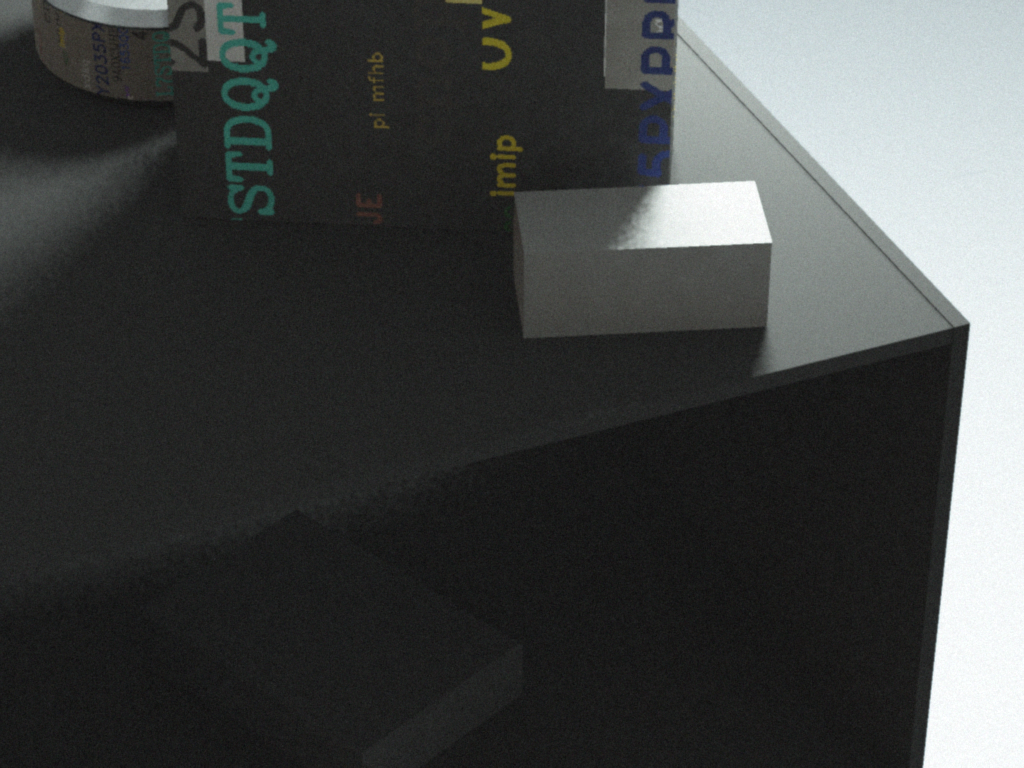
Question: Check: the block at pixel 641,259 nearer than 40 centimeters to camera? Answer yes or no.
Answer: No.

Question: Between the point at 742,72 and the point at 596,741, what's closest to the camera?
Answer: The point at 596,741.

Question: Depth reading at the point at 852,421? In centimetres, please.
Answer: 96.8 centimeters.

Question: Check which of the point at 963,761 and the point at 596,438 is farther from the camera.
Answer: The point at 963,761.

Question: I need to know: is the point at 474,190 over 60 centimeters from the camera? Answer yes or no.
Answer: Yes.

